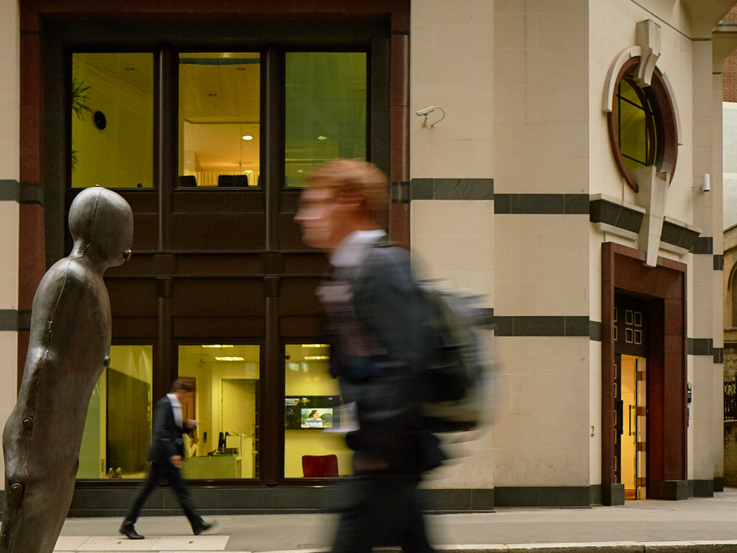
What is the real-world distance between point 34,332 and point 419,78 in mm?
12432

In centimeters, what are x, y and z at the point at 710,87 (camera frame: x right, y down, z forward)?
(684, -379, 2165)

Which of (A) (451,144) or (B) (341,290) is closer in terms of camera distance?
(B) (341,290)

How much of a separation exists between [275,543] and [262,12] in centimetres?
838

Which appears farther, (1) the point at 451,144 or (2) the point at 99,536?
(1) the point at 451,144

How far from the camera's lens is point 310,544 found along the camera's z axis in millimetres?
11326

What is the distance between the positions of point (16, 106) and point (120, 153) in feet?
5.99

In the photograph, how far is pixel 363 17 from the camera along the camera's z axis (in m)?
16.4

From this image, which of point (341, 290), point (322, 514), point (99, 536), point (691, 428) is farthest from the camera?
point (691, 428)

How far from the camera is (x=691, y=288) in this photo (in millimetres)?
20864

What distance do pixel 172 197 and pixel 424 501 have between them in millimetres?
13148

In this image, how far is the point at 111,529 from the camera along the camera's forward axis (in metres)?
13.4

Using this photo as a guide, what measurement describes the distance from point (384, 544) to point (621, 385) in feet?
54.2

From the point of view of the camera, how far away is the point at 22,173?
15191 mm

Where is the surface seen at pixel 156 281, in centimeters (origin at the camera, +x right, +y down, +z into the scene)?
(-332, 7, 1589)

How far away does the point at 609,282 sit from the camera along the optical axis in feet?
57.2

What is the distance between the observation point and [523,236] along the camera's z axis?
665 inches

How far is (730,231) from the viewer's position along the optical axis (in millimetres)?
43212

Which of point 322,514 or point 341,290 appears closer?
point 341,290

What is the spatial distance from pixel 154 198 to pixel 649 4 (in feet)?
32.3

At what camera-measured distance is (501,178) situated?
1692 cm

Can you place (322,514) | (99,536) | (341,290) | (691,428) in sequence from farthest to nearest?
(691,428) → (322,514) → (99,536) → (341,290)

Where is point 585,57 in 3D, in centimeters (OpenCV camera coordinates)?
(347, -352, 1721)
